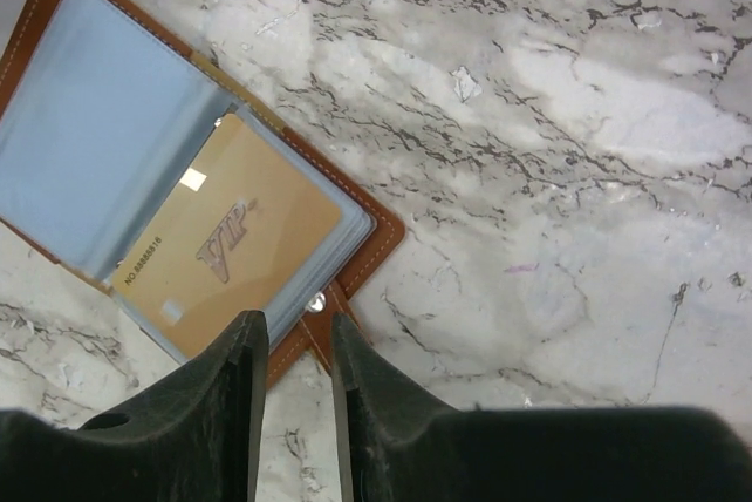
Q: How far should the end effector advance along its axis to be level with the gold card at pixel (x=240, y=224)? Round it. Use a full sentence.
A: The gold card at pixel (x=240, y=224) lies ahead of the gripper tips, along the gripper axis, by 5 cm.
Q: How far should the end effector advance along its axis to be level with the card holder at pixel (x=89, y=134)? Round it. Use a full sentence.
A: The card holder at pixel (x=89, y=134) lies ahead of the gripper tips, along the gripper axis, by 8 cm.
Q: left/right distance from the fingertips to the gold card at pixel (x=240, y=224)
Round it. Use a full sentence.
A: The left/right gap between the gripper fingers and the gold card at pixel (x=240, y=224) measures 2 cm left.
Q: Tell me the sideways offset of the card holder at pixel (x=89, y=134) relative to the end effector. Round it. Use a full sentence.
A: The off-center distance of the card holder at pixel (x=89, y=134) from the gripper centerline is 8 cm left.
